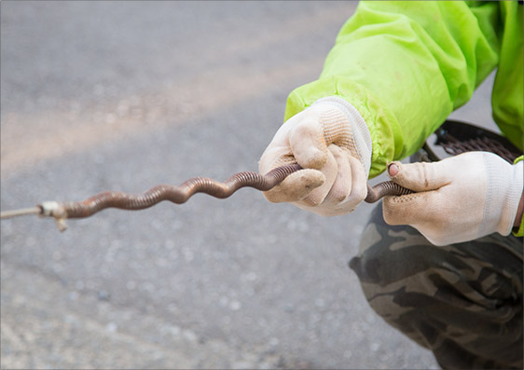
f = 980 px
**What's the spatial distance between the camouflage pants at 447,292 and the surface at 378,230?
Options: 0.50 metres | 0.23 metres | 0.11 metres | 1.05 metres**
0.11 metres

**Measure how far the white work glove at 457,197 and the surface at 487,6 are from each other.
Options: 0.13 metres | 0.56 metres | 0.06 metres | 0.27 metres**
0.27 metres

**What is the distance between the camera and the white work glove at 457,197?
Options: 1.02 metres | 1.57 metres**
1.02 metres

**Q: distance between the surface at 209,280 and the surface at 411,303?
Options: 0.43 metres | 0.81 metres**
0.43 metres

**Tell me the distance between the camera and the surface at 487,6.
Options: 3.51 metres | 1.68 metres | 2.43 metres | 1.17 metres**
1.17 metres

